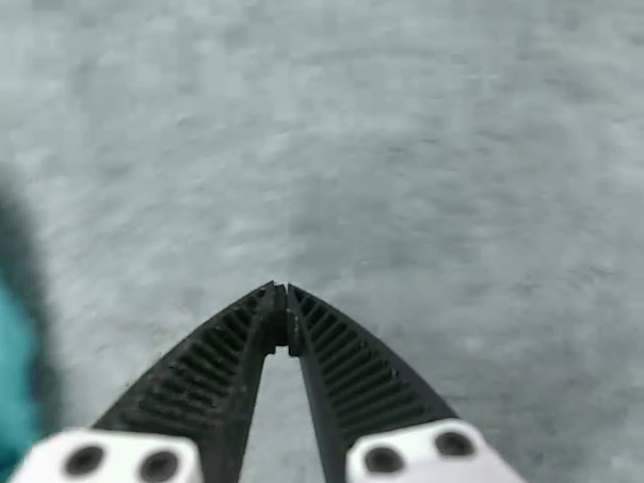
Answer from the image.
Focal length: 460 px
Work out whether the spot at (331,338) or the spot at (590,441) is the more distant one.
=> spot at (590,441)
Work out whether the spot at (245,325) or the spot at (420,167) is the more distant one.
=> spot at (420,167)
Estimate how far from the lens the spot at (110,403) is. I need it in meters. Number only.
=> 0.15
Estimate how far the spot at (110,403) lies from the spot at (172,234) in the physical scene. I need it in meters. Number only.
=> 0.06
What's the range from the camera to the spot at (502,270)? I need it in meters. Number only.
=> 0.16
